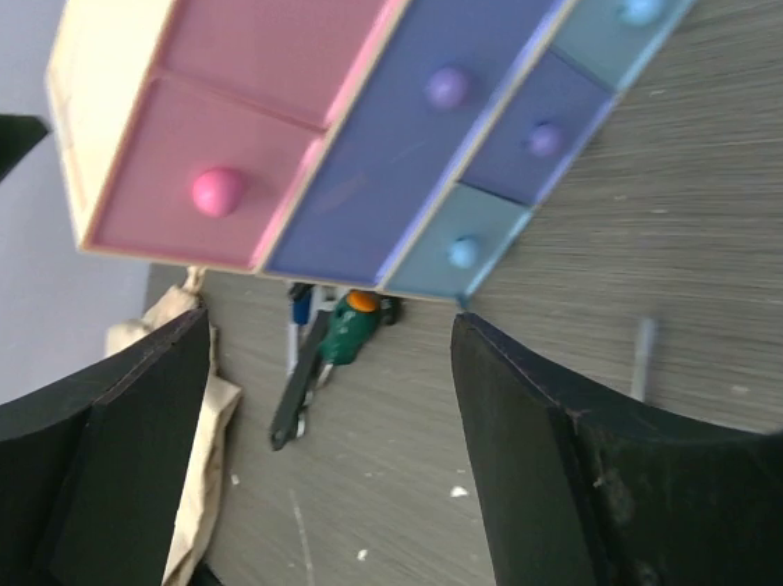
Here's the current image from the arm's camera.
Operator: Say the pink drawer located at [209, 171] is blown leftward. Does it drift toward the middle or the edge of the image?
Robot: the edge
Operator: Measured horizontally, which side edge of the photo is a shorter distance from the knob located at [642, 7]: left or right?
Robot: right
